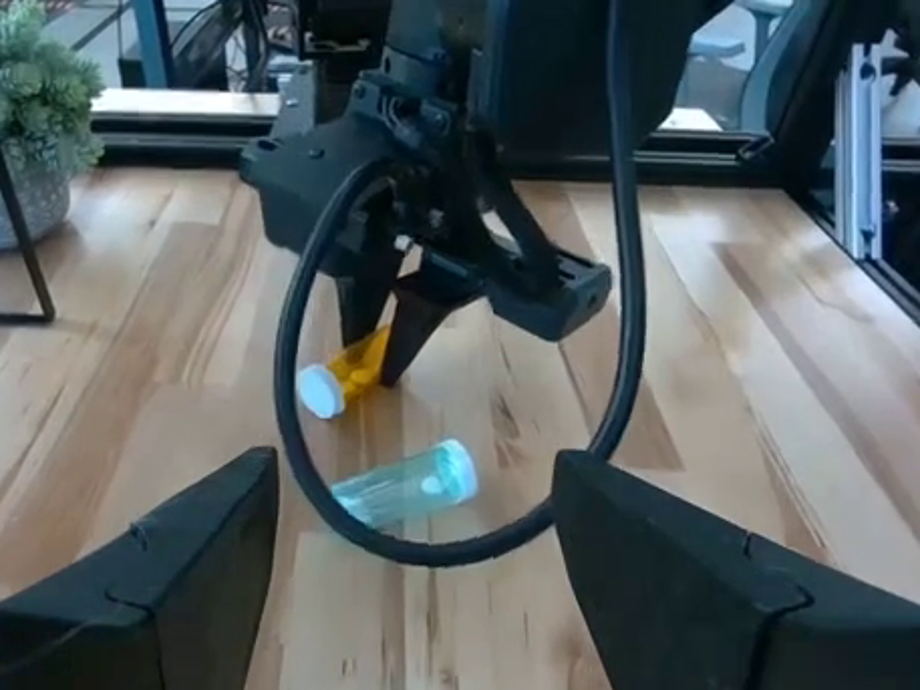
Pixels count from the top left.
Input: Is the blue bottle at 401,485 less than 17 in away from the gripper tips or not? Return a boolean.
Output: True
